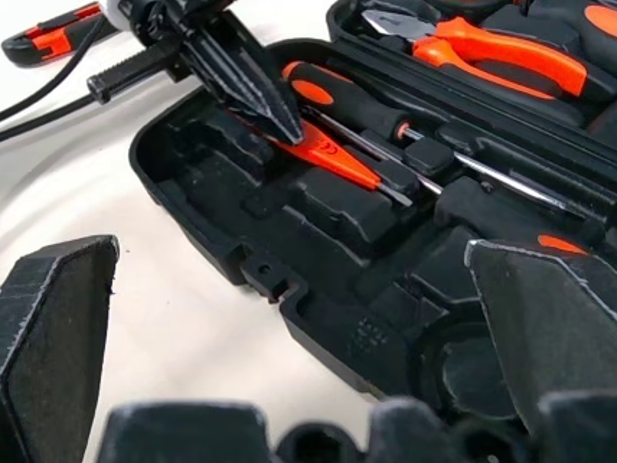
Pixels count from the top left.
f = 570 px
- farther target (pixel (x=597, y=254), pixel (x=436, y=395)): pixel (x=597, y=254)
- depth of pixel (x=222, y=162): 29.9 cm
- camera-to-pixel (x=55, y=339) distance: 6.7 cm
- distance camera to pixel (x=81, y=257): 8.1 cm
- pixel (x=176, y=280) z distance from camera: 26.2 cm
